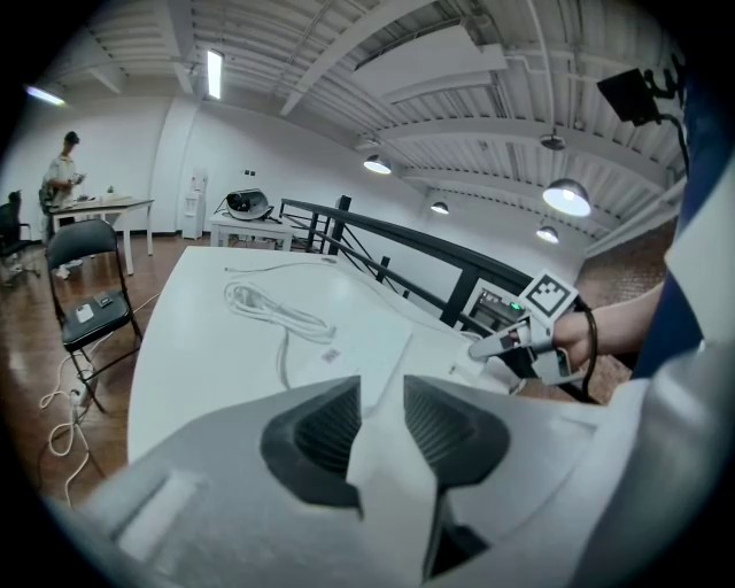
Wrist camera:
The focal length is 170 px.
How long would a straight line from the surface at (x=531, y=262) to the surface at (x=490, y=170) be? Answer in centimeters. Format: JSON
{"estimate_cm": 254.8}
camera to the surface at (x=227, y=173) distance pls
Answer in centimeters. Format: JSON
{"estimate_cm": 224.3}
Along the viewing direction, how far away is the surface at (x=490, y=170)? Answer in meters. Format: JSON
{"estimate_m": 2.707}
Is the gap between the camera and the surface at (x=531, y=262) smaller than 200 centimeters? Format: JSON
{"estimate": false}
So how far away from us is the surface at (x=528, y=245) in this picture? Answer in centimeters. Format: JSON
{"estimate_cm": 351.6}
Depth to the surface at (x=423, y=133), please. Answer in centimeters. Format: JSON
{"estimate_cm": 211.3}
